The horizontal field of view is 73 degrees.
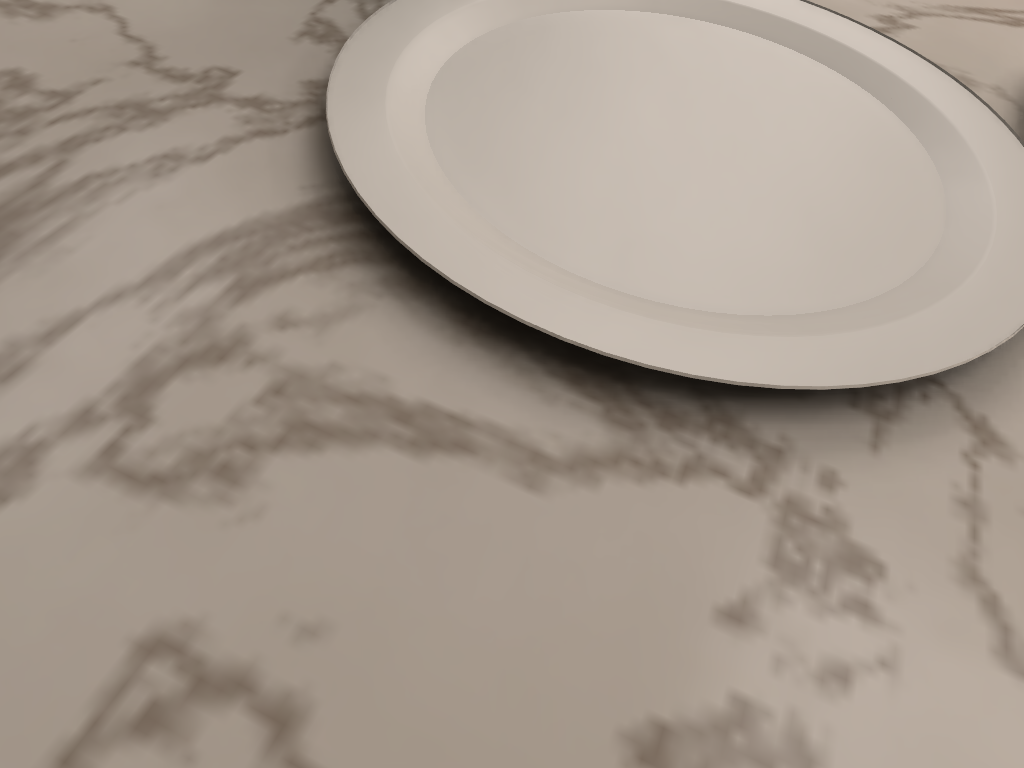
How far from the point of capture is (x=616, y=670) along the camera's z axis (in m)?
0.215

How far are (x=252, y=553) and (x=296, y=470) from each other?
3.3 centimetres

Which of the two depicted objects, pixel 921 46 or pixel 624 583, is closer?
pixel 624 583

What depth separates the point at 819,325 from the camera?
0.997ft

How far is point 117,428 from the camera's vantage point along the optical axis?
249 millimetres

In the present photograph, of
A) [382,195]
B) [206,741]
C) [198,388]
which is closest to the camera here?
[206,741]

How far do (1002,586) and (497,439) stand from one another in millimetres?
187

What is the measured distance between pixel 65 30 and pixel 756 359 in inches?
17.02

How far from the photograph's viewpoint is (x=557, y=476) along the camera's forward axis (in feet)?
0.838

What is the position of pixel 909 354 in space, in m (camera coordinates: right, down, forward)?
(0.166, -0.012, 0.291)

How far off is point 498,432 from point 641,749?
0.116 meters

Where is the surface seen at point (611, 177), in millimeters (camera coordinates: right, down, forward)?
(52, -109, 367)

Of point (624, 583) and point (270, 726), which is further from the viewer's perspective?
point (624, 583)

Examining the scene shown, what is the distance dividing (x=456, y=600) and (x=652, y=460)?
0.092 metres

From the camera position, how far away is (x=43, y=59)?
1.277ft

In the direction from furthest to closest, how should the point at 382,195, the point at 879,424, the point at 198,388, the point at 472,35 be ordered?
the point at 472,35, the point at 382,195, the point at 879,424, the point at 198,388

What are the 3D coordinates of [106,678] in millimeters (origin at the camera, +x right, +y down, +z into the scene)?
(-115, 84, 198)

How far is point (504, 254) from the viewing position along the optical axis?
0.308 m

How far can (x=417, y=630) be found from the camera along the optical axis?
216 mm

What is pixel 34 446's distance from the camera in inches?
9.49

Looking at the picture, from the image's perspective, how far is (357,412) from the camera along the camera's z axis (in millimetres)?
264

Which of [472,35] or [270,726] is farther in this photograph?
[472,35]

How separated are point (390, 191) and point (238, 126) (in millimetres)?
111
